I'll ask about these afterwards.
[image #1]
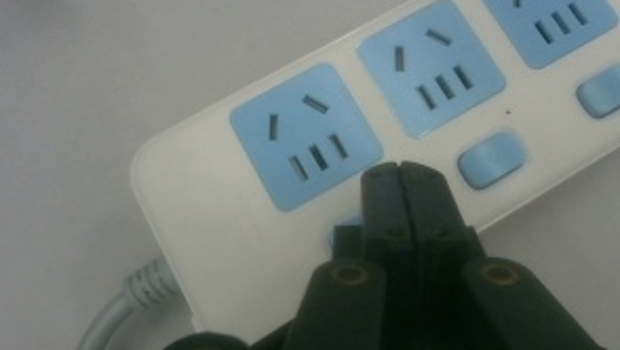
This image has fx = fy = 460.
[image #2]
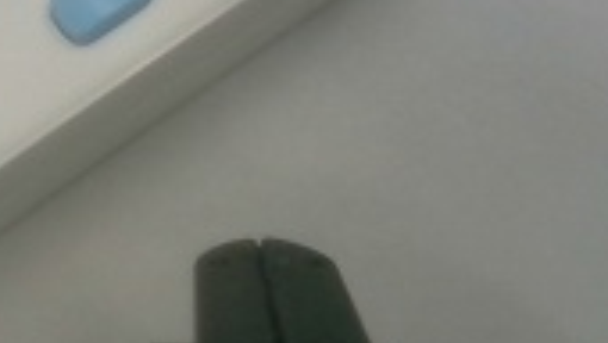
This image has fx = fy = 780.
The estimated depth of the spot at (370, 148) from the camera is 17.3 cm.
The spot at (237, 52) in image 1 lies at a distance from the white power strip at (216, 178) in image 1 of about 6.0 cm.
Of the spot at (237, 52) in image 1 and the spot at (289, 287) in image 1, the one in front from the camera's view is the spot at (289, 287) in image 1.
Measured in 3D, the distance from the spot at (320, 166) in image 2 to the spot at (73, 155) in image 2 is 5.3 cm.
